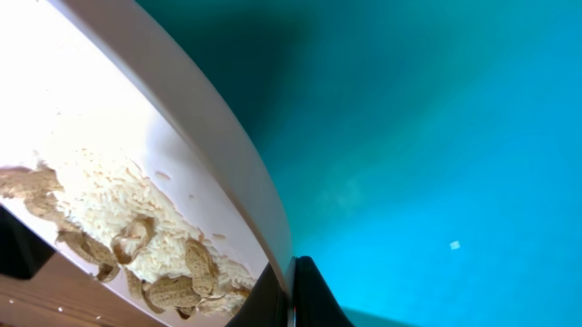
> Say how far pixel (185, 112) is from pixel (453, 27). I need it in mm. Digits only.
130
> Say how far pixel (337, 90) is from pixel (486, 49). I need it in mm. Digits only.
70
> Let me know the depth of pixel (376, 19). I need it in mm. Digits only.
138
